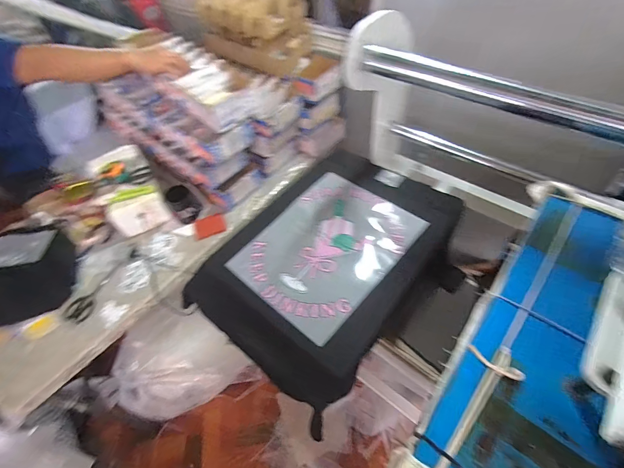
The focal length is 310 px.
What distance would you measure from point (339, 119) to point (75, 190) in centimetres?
91.5

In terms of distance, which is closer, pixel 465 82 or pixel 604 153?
pixel 465 82

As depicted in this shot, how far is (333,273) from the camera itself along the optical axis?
0.68 meters

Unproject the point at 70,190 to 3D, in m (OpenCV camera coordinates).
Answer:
(-0.775, -0.139, 1.004)

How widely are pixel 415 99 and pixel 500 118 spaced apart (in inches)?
9.28

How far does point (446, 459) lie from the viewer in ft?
1.23

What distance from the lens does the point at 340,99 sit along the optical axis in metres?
1.09

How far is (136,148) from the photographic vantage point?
1.00 metres

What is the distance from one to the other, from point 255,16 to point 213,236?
68.9cm

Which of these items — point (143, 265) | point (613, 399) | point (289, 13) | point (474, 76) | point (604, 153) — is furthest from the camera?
point (289, 13)

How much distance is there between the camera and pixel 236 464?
1.20 m

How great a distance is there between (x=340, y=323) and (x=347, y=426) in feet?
2.86

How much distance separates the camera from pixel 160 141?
0.97 meters

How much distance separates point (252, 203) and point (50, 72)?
712 millimetres

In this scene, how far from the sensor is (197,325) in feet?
3.33

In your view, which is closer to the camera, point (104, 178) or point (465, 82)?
point (465, 82)

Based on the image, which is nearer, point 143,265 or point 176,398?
point 143,265

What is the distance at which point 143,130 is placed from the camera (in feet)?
3.34

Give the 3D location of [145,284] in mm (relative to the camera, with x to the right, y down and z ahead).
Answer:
(-458, 138, 859)

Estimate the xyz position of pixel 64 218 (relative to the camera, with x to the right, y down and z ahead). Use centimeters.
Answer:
(-78.7, -4.8, 99.1)

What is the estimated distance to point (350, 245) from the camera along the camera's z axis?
72.3 centimetres

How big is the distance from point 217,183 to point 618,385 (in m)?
0.92

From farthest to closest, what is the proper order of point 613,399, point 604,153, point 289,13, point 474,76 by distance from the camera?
1. point 289,13
2. point 604,153
3. point 474,76
4. point 613,399
